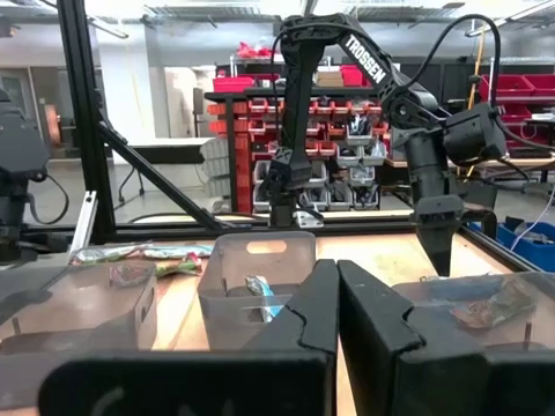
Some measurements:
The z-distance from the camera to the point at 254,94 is 246.0 cm.
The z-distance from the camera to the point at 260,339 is 6.3 cm.
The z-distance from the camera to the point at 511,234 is 265.0 cm.
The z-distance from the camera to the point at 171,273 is 61.4 cm.
